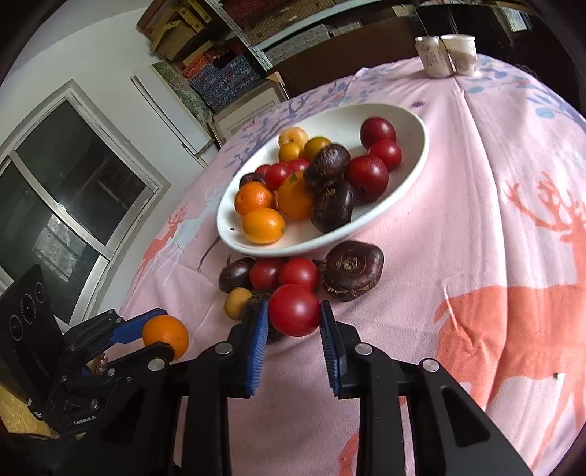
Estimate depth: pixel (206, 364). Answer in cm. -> Roughly 6.8 cm
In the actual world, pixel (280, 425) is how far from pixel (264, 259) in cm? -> Roughly 12.9 cm
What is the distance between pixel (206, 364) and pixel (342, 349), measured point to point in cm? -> Roughly 5.1 cm
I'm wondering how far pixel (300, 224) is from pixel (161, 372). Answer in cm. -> Roughly 17.6 cm
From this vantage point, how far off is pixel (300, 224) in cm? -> Roughly 21.5 cm
